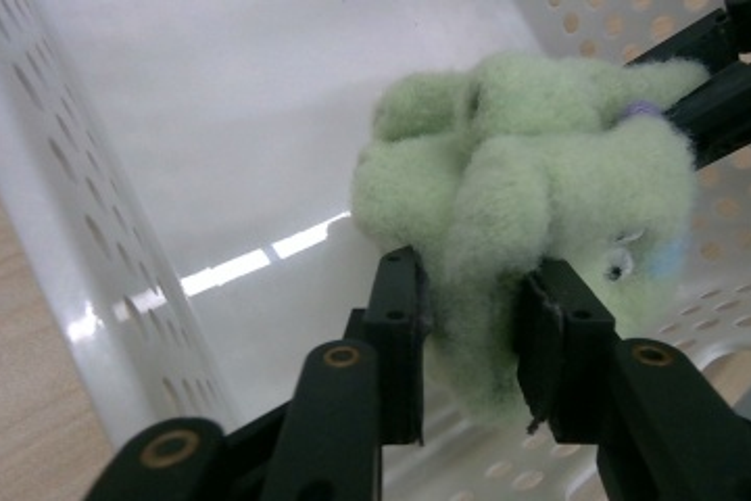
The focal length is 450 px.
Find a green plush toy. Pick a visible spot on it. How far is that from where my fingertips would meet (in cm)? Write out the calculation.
Where the fingertips would meet: pixel (472, 280), depth ~ 11.4 cm
Green plush toy: pixel (535, 176), depth ~ 8.0 cm
Ahead = object depth - fingertip depth = 8.0 - 11.4 = -3.4 cm
Right of the fingertips ~ 0.8 cm
Down from the fingertips ~ -2.1 cm
Distance = sqrt(ahead**2 + right**2 + down**2) = sqrt((-3.4)**2 + 0.8**2 + (-2.1)**2) = 4.1 cm
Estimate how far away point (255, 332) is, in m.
0.145
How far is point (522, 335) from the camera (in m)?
0.086
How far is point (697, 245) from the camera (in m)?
0.201
